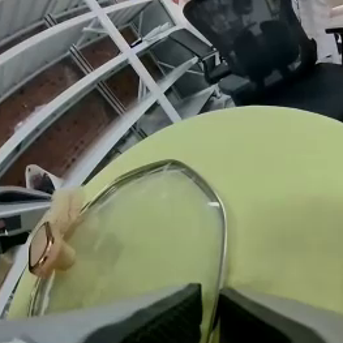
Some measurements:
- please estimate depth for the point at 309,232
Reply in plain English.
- Approximately 9.4 cm.
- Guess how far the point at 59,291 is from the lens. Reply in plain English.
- It's roughly 20.4 cm from the lens.
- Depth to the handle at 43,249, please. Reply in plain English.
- 15.3 cm.
